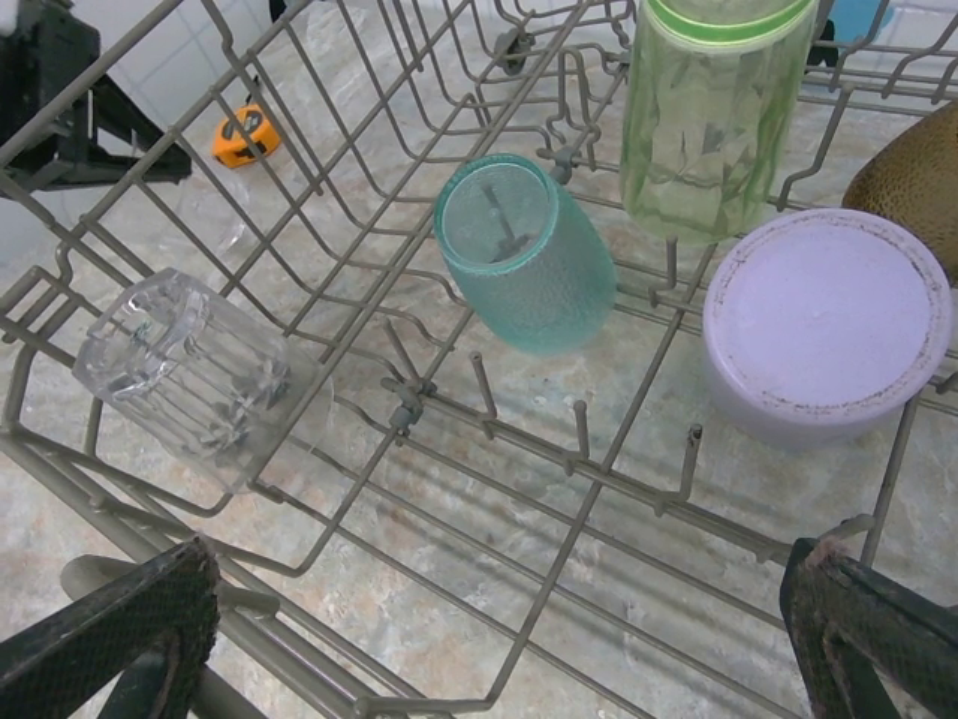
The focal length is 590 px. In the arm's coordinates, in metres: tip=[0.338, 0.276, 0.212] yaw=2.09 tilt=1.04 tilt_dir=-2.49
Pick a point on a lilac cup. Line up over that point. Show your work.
Lilac cup: pixel (828, 322)
Where the gripper would land: (598, 674)
Gap right in the image: about 0.081 m
Gap up in the image: about 0.072 m
Image right, in the arm's axes = (cos(yaw), sin(yaw)) = (cos(2.09), sin(2.09)) = (-0.496, 0.868)
Image up, in the arm's axes = (-sin(yaw), cos(yaw)) = (-0.868, -0.496)
Move = gap right * image right + gap up * image up = 0.081 * (-0.496, 0.868) + 0.072 * (-0.868, -0.496) = (-0.103, 0.035) m
Target = tip + move = (0.338, 0.276) + (-0.103, 0.035) = (0.235, 0.311) m
Distance to move = sqrt((-0.103)^2 + 0.035^2) = 0.109 m
Lined up already (within 0.02 m)? 0.109 >= 0.02, so no
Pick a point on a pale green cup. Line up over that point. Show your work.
Pale green cup: pixel (716, 113)
Where the gripper would land: (598, 674)
Gap right in the image: about 0.077 m
Gap up in the image: about 0.184 m
Image right, in the arm's axes = (cos(yaw), sin(yaw)) = (cos(2.09), sin(2.09)) = (-0.496, 0.868)
Image up, in the arm's axes = (-sin(yaw), cos(yaw)) = (-0.868, -0.496)
Move = gap right * image right + gap up * image up = 0.077 * (-0.496, 0.868) + 0.184 * (-0.868, -0.496) = (-0.198, -0.024) m
Target = tip + move = (0.338, 0.276) + (-0.198, -0.024) = (0.140, 0.252) m
Distance to move = sqrt((-0.198)^2 + (-0.024)^2) = 0.199 m
Lined up already (within 0.02 m)? 0.199 >= 0.02, so no
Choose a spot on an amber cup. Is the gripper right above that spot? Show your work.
Amber cup: pixel (913, 173)
Where the gripper would land: (598, 674)
Gap right in the image: about 0.150 m
Gap up in the image: about 0.165 m
Image right, in the arm's axes = (cos(yaw), sin(yaw)) = (cos(2.09), sin(2.09)) = (-0.496, 0.868)
Image up, in the arm's axes = (-sin(yaw), cos(yaw)) = (-0.868, -0.496)
Move = gap right * image right + gap up * image up = 0.150 * (-0.496, 0.868) + 0.165 * (-0.868, -0.496) = (-0.218, 0.048) m
Target = tip + move = (0.338, 0.276) + (-0.218, 0.048) = (0.120, 0.324) m
Distance to move = sqrt((-0.218)^2 + 0.048^2) = 0.223 m
Lined up (within 0.02 m)? 0.223 >= 0.02, so no
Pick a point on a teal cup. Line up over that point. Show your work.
Teal cup: pixel (524, 255)
Where the gripper would land: (598, 674)
Gap right in the image: about -0.005 m
Gap up in the image: about 0.141 m
Image right, in the arm's axes = (cos(yaw), sin(yaw)) = (cos(2.09), sin(2.09)) = (-0.496, 0.868)
Image up, in the arm's axes = (-sin(yaw), cos(yaw)) = (-0.868, -0.496)
Move = gap right * image right + gap up * image up = -0.005 * (-0.496, 0.868) + 0.141 * (-0.868, -0.496) = (-0.120, -0.074) m
Target = tip + move = (0.338, 0.276) + (-0.120, -0.074) = (0.218, 0.202) m
Distance to move = sqrt((-0.120)^2 + (-0.074)^2) = 0.141 m
Lined up already (within 0.02 m)? 0.141 >= 0.02, so no
